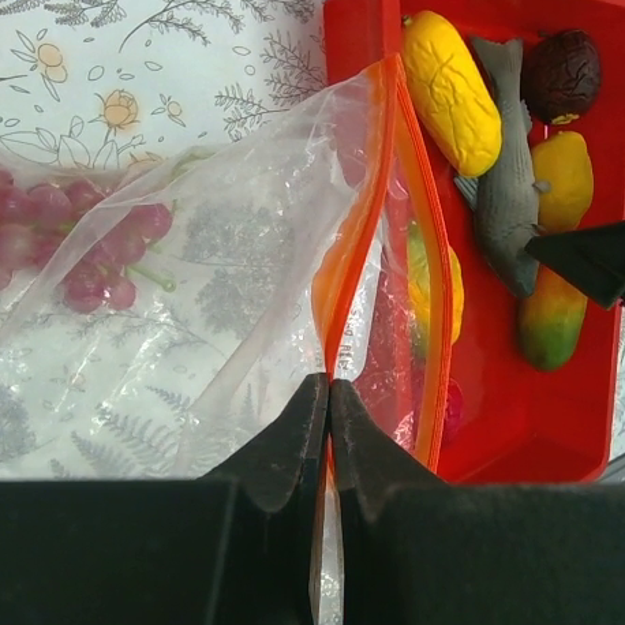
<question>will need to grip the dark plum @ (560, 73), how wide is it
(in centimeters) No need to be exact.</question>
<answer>Around 6 cm.</answer>
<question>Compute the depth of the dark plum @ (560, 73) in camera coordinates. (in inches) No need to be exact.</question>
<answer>Around 17 in.</answer>
